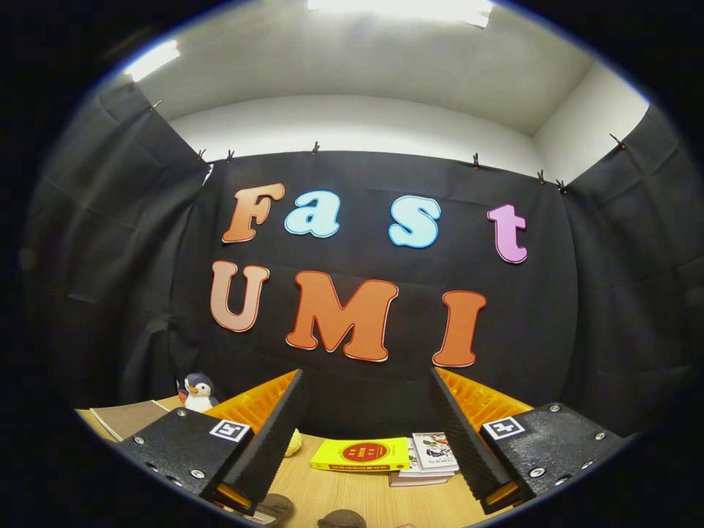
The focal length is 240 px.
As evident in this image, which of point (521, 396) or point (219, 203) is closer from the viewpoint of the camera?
point (521, 396)

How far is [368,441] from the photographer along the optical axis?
1.798 feet

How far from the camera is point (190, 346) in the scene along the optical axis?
3.168 feet

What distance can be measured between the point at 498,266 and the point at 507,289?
0.108 m

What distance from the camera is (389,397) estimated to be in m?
0.715

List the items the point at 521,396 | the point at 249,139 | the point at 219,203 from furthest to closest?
the point at 249,139, the point at 219,203, the point at 521,396

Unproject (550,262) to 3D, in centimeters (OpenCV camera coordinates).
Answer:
(81.2, -1.6, 74.7)

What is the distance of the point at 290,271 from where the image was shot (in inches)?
36.67

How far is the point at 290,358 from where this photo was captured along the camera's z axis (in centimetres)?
82.2

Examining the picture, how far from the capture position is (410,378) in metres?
0.728

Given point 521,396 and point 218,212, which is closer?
point 521,396

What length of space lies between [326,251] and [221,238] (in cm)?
59.5

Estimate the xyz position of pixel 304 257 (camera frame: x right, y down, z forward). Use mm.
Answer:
(-187, -29, 940)

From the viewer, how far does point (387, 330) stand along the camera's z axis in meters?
0.794

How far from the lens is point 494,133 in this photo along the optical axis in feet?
5.432

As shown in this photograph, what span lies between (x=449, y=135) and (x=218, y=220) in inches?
75.23

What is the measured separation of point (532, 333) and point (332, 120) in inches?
89.18

